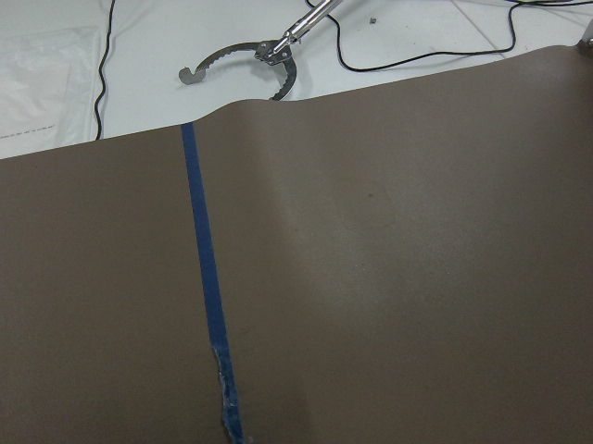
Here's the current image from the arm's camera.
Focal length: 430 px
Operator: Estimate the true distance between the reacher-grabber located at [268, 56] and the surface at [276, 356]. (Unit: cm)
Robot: 46.5 cm
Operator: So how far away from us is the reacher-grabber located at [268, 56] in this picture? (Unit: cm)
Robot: 60.5 cm
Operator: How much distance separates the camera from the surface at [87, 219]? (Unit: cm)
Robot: 32.0 cm
